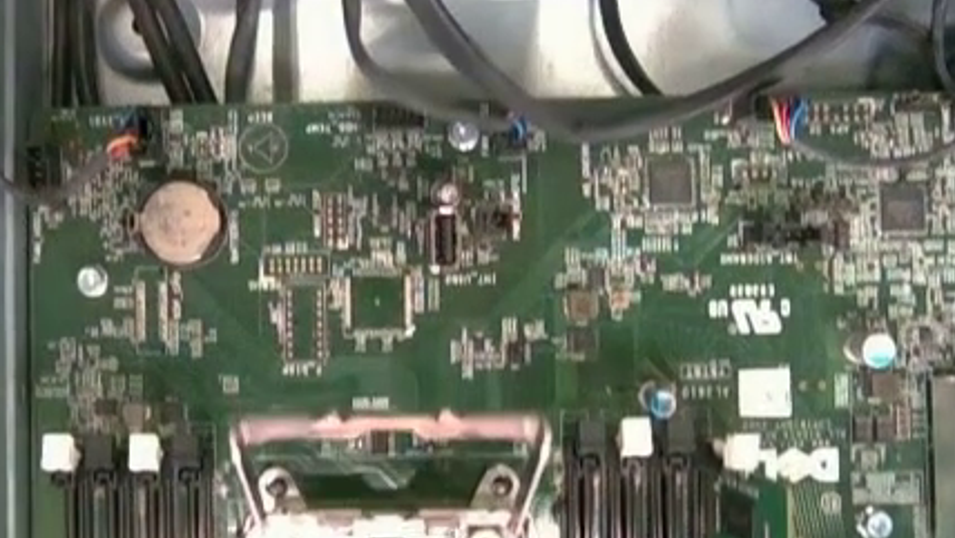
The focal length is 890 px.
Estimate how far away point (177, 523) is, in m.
0.220
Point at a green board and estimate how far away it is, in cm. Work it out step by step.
Pixel: (369, 269)
Endpoints: (33, 402), (928, 418)
Apparent span = sqrt((928 - 33)^2 + (418 - 402)^2) = 895 px
True span ≈ 22.5 cm
Depth = focal length * true span / apparent span = 890 * 22.5 / 895 = 22.4 cm
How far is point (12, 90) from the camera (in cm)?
22.0
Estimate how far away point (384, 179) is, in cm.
22.4
